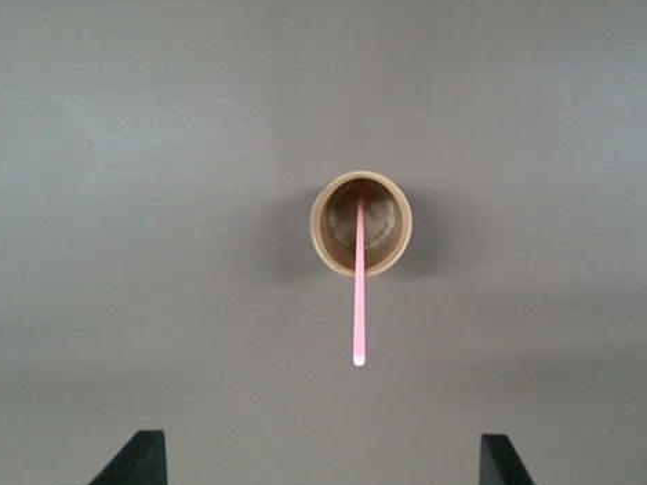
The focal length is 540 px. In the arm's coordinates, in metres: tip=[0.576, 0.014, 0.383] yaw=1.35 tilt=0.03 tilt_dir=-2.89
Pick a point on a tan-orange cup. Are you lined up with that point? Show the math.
Tan-orange cup: pixel (380, 229)
Going straight down, the gripper lands at: (355, 277)
Error right in the picture ≈ 0.026 m
Error up in the picture ≈ 0.050 m
Picture right, in the arm's axes = (cos(yaw), sin(yaw)) = (cos(1.35), sin(1.35)) = (0.219, 0.976)
Picture up, in the arm's axes = (-sin(yaw), cos(yaw)) = (-0.976, 0.219)
Move = error right * picture right + error up * picture up = 0.026 * (0.219, 0.976) + 0.050 * (-0.976, 0.219) = (-0.043, 0.036) m
New position = tip + move = (0.576, 0.014) + (-0.043, 0.036) = (0.533, 0.050) m
Length of the move = sqrt((-0.043)^2 + 0.036^2) = 0.056 m
Lined up (within 0.02 m)? 0.056 >= 0.02, so no
